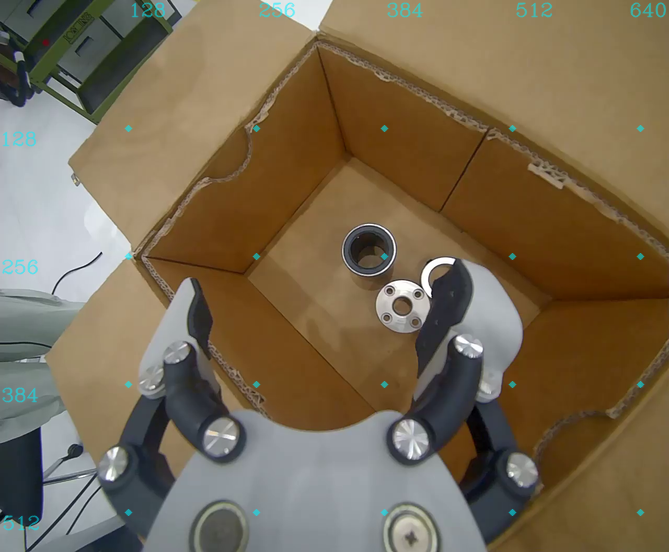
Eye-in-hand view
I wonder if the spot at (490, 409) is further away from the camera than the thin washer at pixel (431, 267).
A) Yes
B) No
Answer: B
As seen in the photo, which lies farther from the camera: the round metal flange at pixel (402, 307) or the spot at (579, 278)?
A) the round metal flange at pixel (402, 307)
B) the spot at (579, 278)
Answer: A
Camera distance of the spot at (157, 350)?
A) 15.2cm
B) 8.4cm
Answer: B
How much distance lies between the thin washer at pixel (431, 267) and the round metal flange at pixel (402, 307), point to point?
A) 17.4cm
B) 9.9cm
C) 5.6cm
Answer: C
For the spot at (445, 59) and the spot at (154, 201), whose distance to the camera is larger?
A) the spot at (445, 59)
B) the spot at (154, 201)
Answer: B
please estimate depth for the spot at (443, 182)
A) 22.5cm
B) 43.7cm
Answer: A
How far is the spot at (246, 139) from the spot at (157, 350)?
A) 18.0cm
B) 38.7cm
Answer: A
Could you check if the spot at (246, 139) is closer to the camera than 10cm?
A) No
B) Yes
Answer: A
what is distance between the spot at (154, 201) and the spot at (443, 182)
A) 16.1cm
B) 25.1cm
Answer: B
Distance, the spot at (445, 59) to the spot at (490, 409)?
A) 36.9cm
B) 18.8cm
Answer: B
